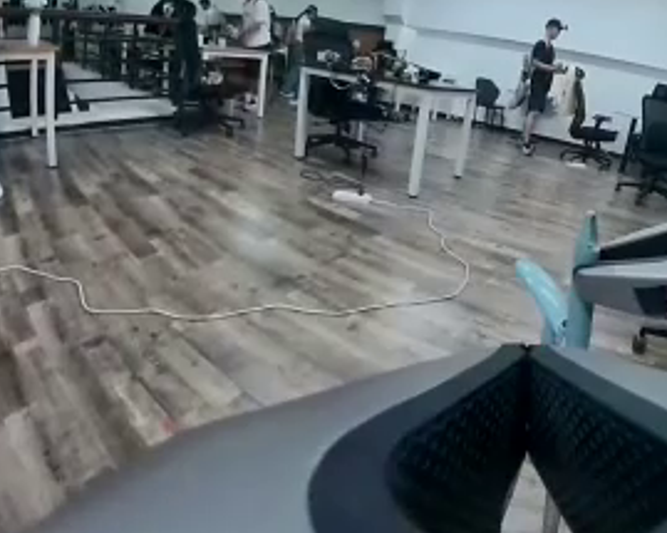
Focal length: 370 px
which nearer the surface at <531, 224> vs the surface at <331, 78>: The surface at <531, 224>.
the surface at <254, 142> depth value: 3.35 m.
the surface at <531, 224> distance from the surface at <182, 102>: 3.29 m.
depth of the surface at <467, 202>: 2.40 m.
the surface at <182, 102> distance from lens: 3.56 m.
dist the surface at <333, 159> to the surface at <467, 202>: 1.19 m.
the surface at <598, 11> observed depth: 3.24 m.
